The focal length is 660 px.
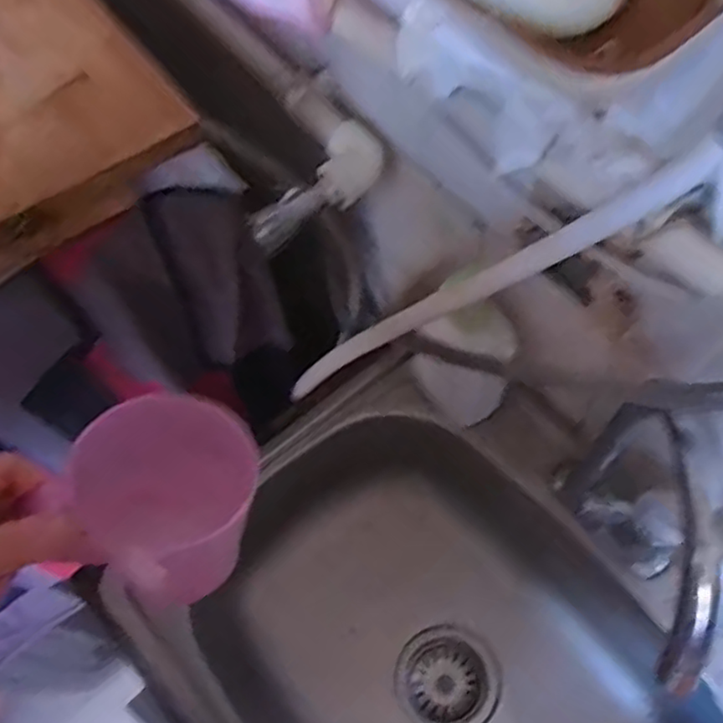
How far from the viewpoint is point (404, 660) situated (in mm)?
653

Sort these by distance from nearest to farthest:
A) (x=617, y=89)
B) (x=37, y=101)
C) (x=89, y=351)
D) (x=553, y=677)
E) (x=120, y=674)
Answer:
(x=617, y=89), (x=37, y=101), (x=89, y=351), (x=553, y=677), (x=120, y=674)

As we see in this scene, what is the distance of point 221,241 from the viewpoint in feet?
1.855

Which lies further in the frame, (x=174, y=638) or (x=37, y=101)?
(x=174, y=638)

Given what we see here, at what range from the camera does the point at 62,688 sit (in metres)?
1.090

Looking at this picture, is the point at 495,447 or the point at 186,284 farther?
the point at 495,447

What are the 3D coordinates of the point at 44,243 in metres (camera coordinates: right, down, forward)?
(-0.204, -0.073, 0.466)

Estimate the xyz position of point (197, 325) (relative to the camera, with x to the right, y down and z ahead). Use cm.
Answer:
(-14.1, -2.8, 60.0)

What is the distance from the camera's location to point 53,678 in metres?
1.080

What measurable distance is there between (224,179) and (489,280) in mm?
222

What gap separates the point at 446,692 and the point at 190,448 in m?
0.434

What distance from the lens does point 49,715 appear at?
3.546ft

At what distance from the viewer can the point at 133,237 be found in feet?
1.676

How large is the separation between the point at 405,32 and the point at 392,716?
0.618 meters

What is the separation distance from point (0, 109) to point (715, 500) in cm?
49.4

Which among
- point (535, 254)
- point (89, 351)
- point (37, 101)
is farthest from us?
point (89, 351)

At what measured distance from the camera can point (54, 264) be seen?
0.483 m

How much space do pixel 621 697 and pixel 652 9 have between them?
0.562 m

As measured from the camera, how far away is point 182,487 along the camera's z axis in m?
0.374

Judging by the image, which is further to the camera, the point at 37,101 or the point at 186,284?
the point at 186,284

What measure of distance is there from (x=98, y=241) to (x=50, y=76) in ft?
0.345

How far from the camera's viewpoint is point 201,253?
0.560 meters

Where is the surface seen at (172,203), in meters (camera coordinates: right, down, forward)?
(-0.134, -0.111, 0.512)
